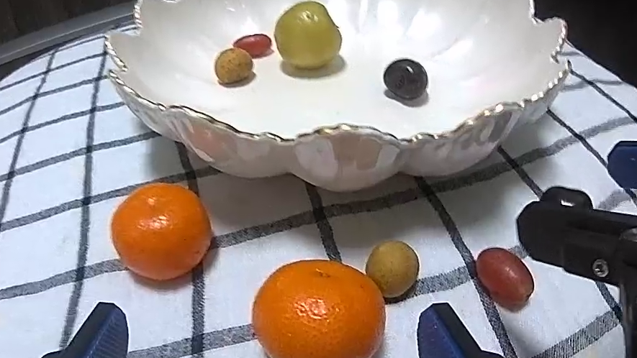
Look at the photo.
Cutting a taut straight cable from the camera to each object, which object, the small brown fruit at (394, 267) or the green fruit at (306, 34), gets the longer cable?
the green fruit
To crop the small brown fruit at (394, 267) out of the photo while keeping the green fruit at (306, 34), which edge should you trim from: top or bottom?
bottom
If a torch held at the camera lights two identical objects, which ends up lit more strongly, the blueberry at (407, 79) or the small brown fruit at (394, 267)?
the small brown fruit
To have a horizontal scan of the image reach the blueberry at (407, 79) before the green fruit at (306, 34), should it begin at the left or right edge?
right
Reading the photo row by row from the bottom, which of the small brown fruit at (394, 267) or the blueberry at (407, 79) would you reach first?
the small brown fruit
